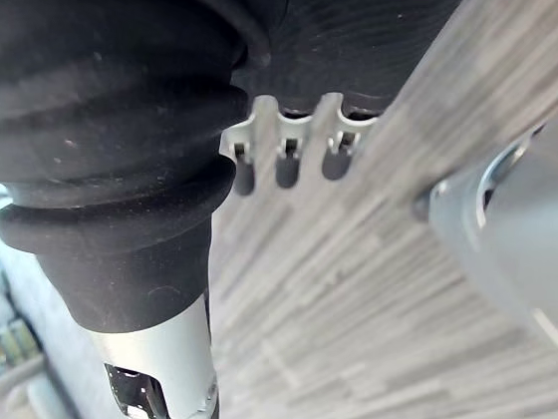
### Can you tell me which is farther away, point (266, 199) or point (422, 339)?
point (266, 199)

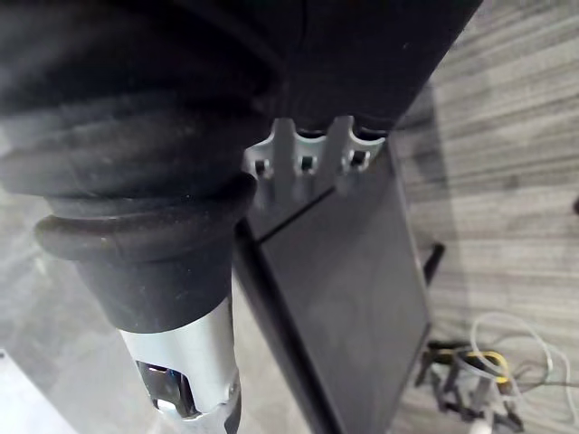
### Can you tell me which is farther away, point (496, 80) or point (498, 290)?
point (498, 290)

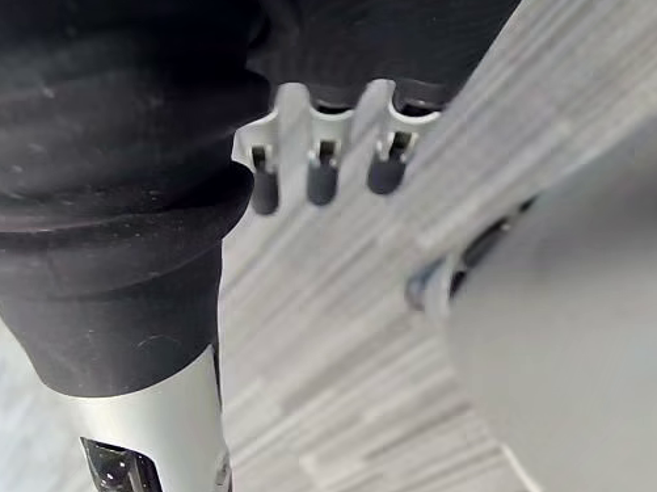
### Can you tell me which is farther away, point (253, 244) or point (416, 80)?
point (253, 244)

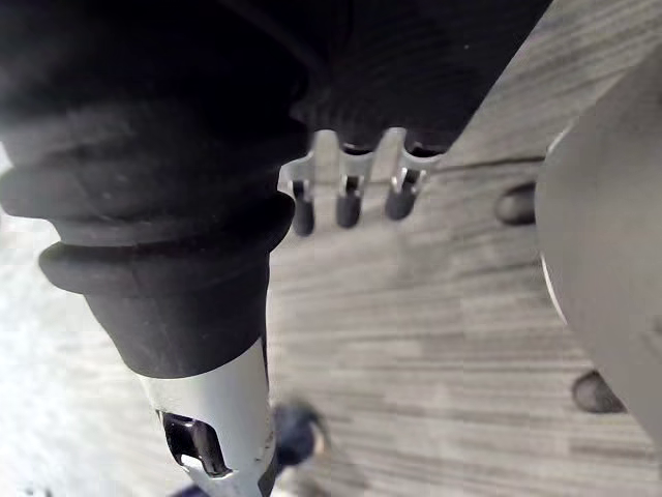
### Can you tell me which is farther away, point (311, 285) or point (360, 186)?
point (311, 285)

